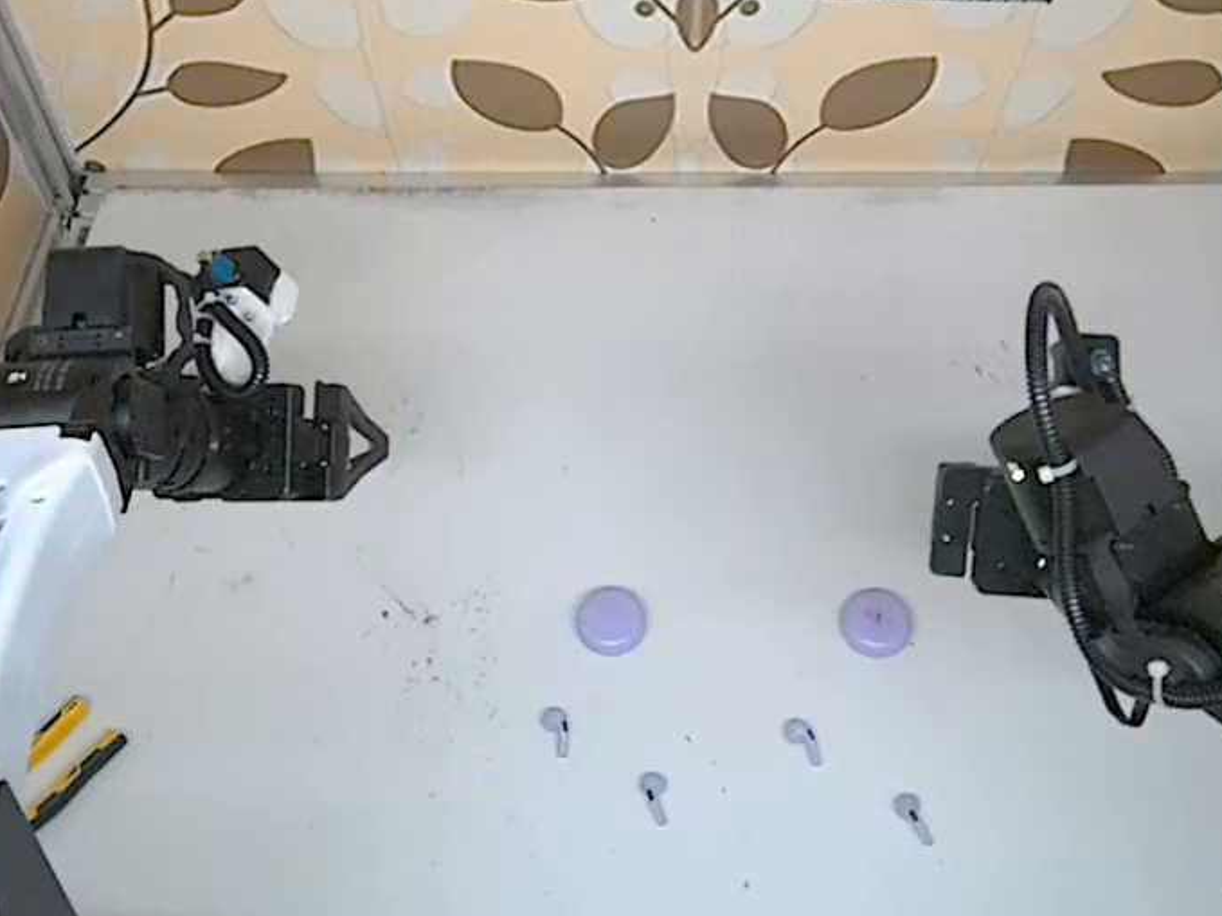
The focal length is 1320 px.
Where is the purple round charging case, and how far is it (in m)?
(611, 619), 0.941 m
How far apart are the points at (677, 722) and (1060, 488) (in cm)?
39.2
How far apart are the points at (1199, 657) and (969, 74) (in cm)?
72.0
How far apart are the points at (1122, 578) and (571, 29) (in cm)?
70.3
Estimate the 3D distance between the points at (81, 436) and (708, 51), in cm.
71.7
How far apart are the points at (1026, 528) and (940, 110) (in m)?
0.642
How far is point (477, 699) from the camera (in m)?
0.917
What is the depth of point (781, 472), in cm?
104.7
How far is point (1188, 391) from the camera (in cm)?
109.0
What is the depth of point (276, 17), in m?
1.128
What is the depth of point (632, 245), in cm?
124.1
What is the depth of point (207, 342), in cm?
74.8
